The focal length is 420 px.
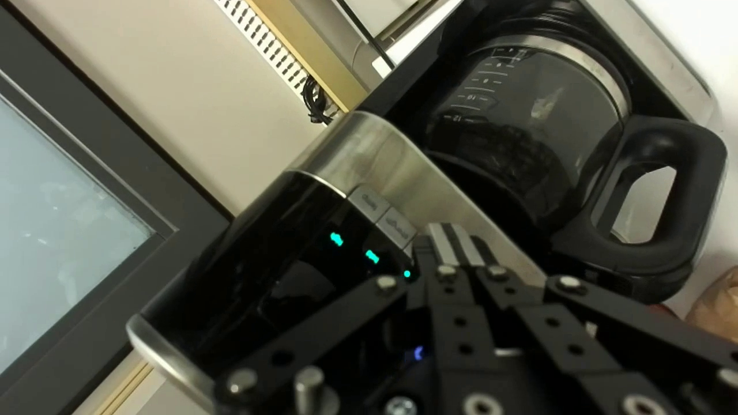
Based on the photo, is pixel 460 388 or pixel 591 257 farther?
pixel 591 257

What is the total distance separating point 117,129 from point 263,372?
513 mm

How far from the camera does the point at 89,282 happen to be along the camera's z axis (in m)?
0.519

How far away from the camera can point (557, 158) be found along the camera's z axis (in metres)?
0.263

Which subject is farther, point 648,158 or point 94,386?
point 94,386

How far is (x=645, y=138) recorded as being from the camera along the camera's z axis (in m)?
0.279

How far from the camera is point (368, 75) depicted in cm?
66.0

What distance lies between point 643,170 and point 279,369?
308 mm

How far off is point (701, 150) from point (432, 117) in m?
0.164

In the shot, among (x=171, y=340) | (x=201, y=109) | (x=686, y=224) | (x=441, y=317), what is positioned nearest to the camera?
(x=441, y=317)

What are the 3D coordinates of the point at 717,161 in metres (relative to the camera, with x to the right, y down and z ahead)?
(0.206, -0.029, 0.251)

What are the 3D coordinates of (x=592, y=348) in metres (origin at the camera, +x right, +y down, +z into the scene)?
(0.047, 0.029, 0.090)

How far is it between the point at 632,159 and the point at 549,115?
0.216 feet

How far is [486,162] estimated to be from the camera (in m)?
0.257

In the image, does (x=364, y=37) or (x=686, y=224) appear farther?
(x=364, y=37)

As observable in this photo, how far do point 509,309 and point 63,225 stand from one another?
1.913 ft

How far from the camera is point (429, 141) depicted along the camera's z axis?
0.277 m

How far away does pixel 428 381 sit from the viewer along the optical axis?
3.49 inches

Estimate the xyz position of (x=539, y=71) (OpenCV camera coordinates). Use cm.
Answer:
(11.3, -9.3, 28.4)

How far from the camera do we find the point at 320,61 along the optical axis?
1.997 feet

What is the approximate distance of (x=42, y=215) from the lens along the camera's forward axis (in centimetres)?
51.3

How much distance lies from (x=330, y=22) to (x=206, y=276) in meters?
0.583

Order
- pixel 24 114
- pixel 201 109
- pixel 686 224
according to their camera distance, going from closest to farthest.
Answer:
pixel 686 224 < pixel 24 114 < pixel 201 109
